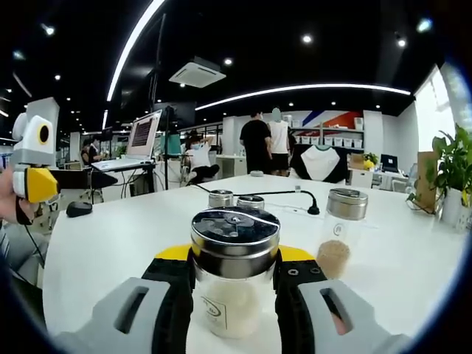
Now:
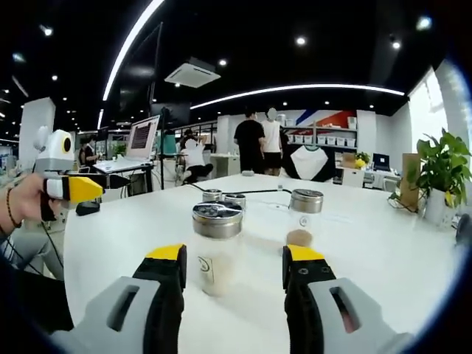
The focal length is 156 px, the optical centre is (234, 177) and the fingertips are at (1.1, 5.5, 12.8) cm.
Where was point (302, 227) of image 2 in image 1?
[335, 237]
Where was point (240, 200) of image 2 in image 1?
[259, 203]
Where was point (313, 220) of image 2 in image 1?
[350, 229]
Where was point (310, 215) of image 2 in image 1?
[348, 221]
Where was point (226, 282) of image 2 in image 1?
[245, 322]
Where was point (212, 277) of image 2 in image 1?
[224, 322]
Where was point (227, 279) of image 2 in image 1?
[246, 320]
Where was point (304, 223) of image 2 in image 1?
[339, 231]
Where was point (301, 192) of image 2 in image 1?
[341, 191]
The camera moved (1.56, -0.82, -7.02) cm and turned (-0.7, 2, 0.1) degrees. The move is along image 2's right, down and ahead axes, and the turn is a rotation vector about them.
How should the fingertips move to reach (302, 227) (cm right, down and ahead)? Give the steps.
Match in image 1: (335, 237)
Lens distortion: too large to triangulate
Estimated depth ≈ 21.3 cm
Right of the camera ≈ 10.3 cm
Down from the camera ≈ 7.7 cm
From the fingertips = (right, down, depth) - fingertips = (10.3, 7.7, 21.3) - (1.1, 5.5, 12.8) = (9.2, 2.2, 8.5) cm
Between the fingers? no
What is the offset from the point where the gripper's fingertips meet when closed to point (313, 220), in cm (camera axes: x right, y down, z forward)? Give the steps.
Match in image 1: (350, 229)
Lens distortion: too large to triangulate
Estimated depth ≈ 20.8 cm
Right of the camera ≈ 12.0 cm
Down from the camera ≈ 6.6 cm
From the fingertips = (right, down, depth) - fingertips = (12.0, 6.6, 20.8) - (1.1, 5.5, 12.8) = (10.9, 1.1, 8.0) cm
Between the fingers? no
